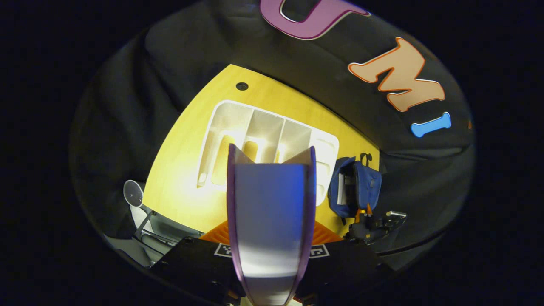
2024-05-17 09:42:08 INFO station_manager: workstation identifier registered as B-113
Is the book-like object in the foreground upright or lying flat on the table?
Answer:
The book-like object is being held upright.
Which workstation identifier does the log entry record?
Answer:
The log entry records the workstation identifier as B-113.
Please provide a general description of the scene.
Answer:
A wide-angle view shows a brightly lit yellow table bearing a white compartmented organiser, with a book-like object held upright in the foreground. A small blue bag lies to the right, and large colourful letters are displayed on a black cloth backdrop.
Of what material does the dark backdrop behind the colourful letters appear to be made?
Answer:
Black fabric
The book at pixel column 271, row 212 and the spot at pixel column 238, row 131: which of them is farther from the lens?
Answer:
the spot at pixel column 238, row 131
